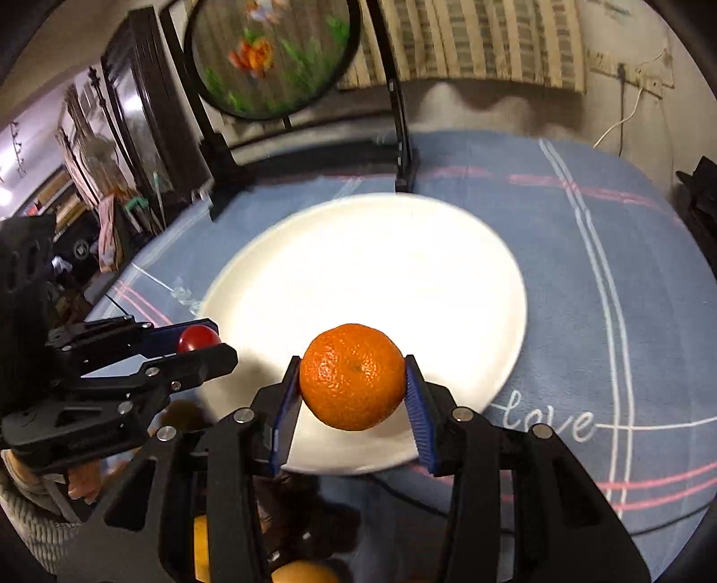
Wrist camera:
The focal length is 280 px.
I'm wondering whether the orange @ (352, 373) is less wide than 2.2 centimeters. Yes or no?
No.
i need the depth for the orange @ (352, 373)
10.1 centimeters.
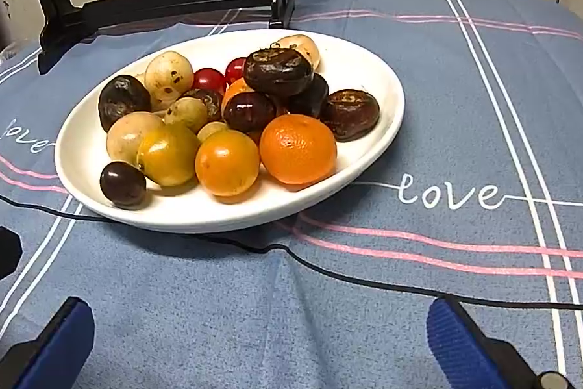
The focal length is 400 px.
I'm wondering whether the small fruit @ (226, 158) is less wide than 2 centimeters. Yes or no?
No.
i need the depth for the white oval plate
31.9 centimeters.
